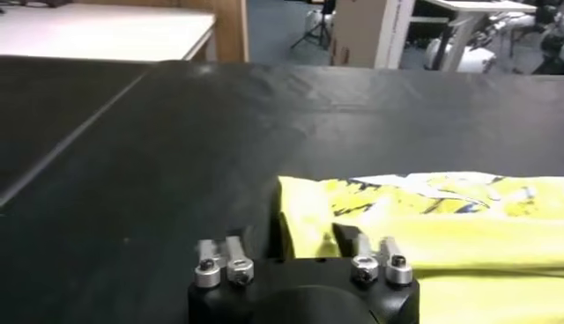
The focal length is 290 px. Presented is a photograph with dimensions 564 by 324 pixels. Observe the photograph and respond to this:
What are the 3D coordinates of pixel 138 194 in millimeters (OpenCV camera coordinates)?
(-171, 37, 342)

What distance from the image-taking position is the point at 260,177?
1.232 feet

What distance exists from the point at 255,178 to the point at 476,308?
10.17 inches

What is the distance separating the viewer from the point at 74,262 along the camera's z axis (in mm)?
265

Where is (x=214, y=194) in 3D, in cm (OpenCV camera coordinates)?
(-8.2, 3.7, 34.6)

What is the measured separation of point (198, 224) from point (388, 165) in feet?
0.856

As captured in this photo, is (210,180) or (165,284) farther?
(210,180)

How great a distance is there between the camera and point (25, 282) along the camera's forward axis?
0.816ft

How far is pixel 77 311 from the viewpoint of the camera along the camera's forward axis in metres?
0.228

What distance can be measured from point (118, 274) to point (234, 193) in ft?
0.469

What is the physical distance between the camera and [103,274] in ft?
0.841

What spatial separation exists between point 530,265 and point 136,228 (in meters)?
0.375

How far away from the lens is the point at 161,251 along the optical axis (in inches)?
10.94

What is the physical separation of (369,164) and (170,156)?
0.916 feet

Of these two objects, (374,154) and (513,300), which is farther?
(374,154)

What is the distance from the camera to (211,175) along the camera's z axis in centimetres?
37.4

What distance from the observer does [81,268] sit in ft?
0.853

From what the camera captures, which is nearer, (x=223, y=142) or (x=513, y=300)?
(x=513, y=300)

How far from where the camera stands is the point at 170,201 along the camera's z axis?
334 mm

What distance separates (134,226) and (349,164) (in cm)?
27.6

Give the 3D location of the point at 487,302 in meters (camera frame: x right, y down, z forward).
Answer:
(0.169, 0.115, 0.236)
